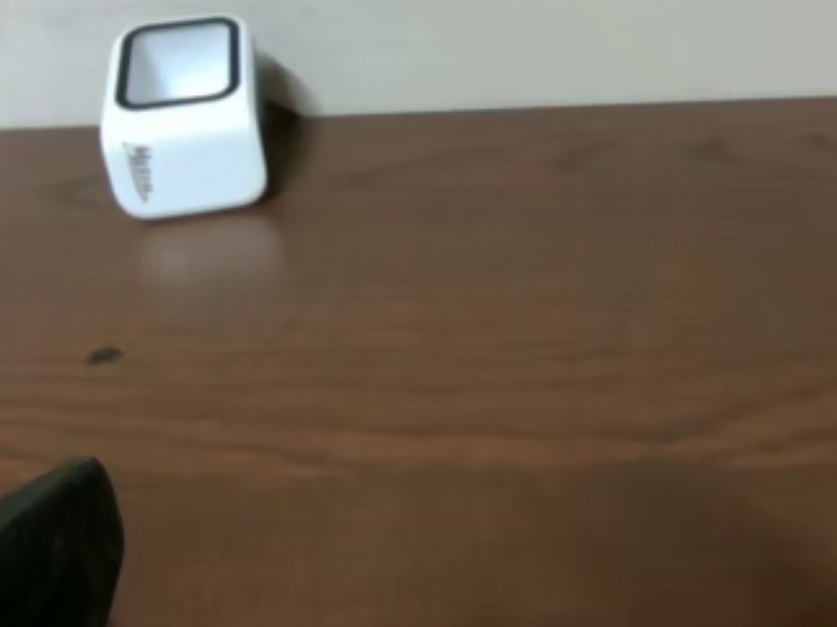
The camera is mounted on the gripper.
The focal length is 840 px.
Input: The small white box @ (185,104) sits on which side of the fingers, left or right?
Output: left
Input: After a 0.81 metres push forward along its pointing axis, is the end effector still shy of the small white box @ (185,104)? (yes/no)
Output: no
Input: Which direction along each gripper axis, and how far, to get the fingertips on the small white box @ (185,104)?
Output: left: 0.196 metres, down: 0.067 metres and forward: 0.386 metres
